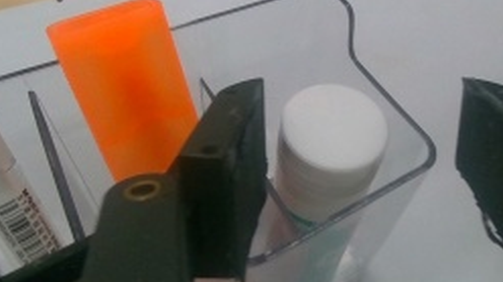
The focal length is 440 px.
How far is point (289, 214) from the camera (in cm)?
10.7
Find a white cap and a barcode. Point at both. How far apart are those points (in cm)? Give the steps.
White cap: pixel (331, 141), depth ≈ 9.9 cm
Barcode: pixel (23, 228), depth ≈ 9.8 cm
Difference in the image plane ≈ 7.2 cm
Depth difference = 9.9 - 9.8 = 0.1 cm
Straight-line distance = sqrt(difference in the image plane^2 + depth difference^2) = sqrt(7.2^2 + 0.1^2) = 7.2 cm
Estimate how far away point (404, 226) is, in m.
0.198
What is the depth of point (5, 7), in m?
0.287
